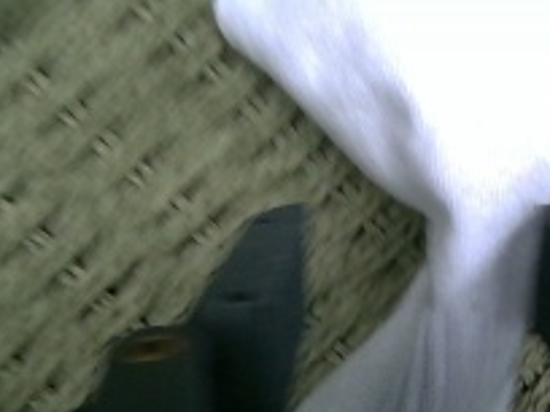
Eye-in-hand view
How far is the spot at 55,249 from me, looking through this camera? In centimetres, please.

about 14 centimetres

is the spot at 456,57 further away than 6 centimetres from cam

yes

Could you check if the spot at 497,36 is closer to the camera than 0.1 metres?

yes

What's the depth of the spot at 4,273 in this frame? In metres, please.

about 0.14 metres

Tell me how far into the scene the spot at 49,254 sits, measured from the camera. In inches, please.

about 6 inches

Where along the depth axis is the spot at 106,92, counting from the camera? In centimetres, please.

about 14 centimetres

